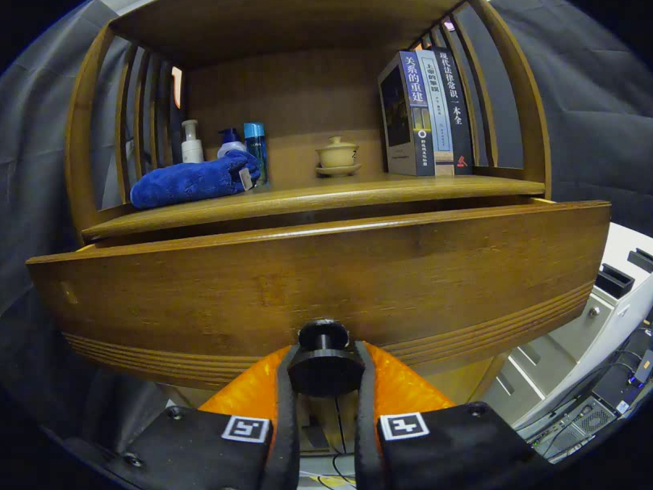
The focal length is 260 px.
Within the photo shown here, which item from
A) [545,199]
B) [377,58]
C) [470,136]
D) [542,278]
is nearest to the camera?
[542,278]

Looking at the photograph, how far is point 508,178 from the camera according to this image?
0.285 meters

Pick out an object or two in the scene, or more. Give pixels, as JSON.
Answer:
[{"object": "knob", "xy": [323, 337]}, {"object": "small square black-and-white tag", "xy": [245, 429]}]

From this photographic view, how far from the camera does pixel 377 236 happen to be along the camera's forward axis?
132 millimetres

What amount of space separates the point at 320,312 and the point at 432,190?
6.32 inches

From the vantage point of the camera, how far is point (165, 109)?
0.391m

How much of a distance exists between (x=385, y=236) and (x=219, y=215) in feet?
0.504

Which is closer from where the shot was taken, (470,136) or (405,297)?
(405,297)

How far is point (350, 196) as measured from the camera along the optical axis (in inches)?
8.63

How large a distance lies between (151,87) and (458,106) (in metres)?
0.544

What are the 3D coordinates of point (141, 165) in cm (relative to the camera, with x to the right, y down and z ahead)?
(-30.8, -15.0, 34.2)

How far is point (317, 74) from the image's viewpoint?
48.8cm

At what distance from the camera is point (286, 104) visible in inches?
20.13

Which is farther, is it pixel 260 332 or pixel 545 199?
pixel 545 199

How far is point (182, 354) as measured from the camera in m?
0.149

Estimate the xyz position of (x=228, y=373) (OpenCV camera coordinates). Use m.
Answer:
(-0.068, 0.101, 0.153)

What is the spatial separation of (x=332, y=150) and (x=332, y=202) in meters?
0.292

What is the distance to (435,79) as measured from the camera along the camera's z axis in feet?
1.034
